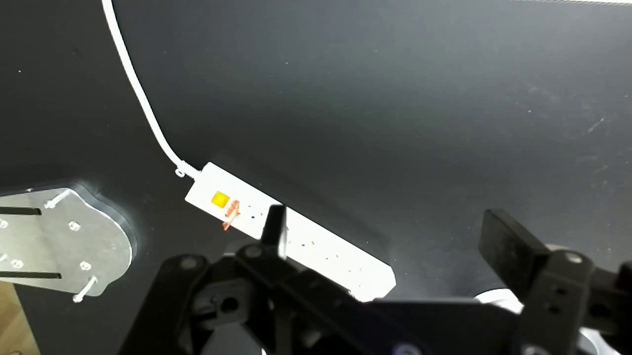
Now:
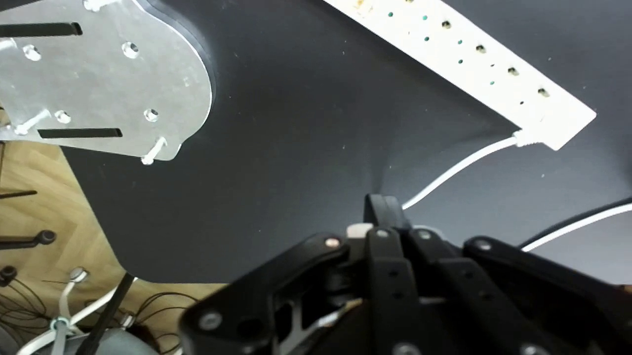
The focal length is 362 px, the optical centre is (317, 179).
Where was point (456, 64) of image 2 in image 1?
[299, 247]
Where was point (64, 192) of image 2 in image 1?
hidden
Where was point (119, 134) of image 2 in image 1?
[59, 277]
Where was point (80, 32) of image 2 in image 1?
[40, 214]
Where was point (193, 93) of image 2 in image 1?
[118, 253]
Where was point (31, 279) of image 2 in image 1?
out of view
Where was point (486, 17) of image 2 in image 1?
[320, 216]
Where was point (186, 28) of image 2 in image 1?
[118, 211]
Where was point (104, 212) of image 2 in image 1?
[39, 330]
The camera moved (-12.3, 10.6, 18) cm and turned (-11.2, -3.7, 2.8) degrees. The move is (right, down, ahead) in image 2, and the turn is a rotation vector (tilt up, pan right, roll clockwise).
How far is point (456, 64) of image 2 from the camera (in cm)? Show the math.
Match in image 1: (299, 247)
Lens distortion: small
Without the rotation = (299, 247) rotated by (11.2, 3.7, -2.8) degrees = (324, 176)
Shift in x = 324 - 456 = -132 px
Pixels from centre = 324 - 317 = 7 px
Depth = (focal length * move right - pixels from centre * move ahead) / shift = (362 * (-12.3) - 7 * 18) / (-132) = (-4452.6 - 126) / (-132) = -4578.6 / (-132) = 34.7 cm
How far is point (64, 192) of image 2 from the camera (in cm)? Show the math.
Match in image 1: hidden, so can't triangulate
Estimated depth ≈ 145.3 cm
